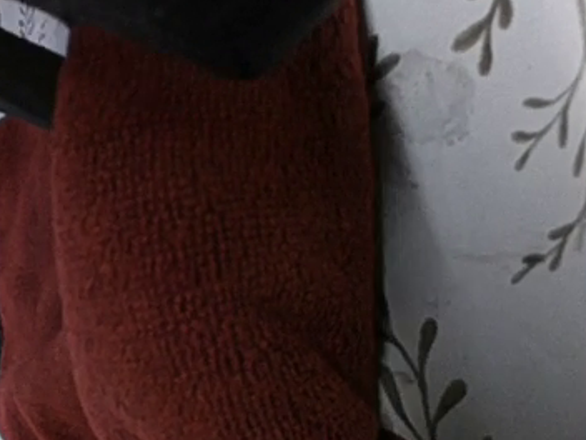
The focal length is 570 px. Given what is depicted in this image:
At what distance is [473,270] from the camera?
8.4 centimetres

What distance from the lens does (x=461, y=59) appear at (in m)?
0.085

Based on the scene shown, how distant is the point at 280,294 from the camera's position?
0.081m

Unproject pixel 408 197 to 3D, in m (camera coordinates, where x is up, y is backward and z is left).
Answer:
(0.004, -0.093, -0.019)

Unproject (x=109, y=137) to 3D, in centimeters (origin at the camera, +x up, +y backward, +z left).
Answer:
(1.2, -7.9, 2.7)

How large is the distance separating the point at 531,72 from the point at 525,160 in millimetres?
13

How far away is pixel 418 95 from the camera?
0.298 feet

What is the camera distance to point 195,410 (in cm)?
7.3

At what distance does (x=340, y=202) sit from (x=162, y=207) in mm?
28

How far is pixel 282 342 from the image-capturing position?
0.079m

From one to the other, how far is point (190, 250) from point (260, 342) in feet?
0.053

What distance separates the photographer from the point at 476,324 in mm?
84

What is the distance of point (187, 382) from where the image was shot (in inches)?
2.91

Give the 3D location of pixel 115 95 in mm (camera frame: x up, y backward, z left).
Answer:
(18, -79, 26)

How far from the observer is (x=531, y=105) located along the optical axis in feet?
0.253

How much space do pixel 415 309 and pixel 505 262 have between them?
18 millimetres

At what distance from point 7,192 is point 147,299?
0.527ft
